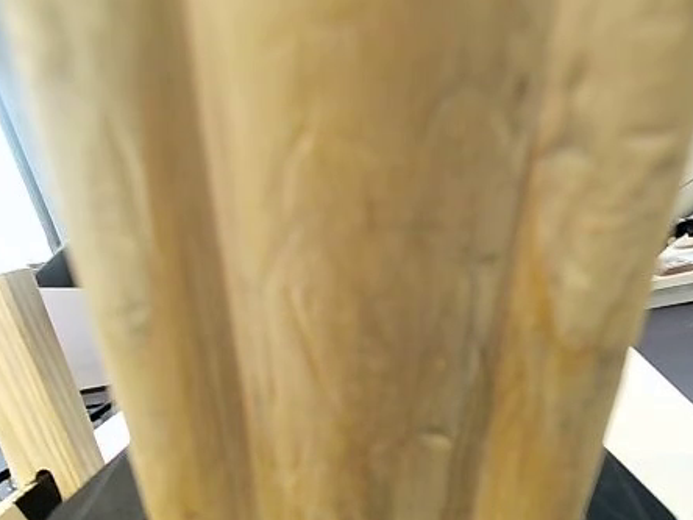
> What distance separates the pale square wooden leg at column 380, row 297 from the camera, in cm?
The camera is 5.5 cm from the pale square wooden leg at column 380, row 297.
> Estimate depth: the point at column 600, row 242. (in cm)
Looks like 5.4 cm.
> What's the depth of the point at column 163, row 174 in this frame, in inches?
Somewhere near 2.3 in.
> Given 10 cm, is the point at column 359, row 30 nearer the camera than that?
Yes.
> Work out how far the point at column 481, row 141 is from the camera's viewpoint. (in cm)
It's roughly 5.3 cm from the lens.
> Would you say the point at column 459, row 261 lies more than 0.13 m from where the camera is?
No.
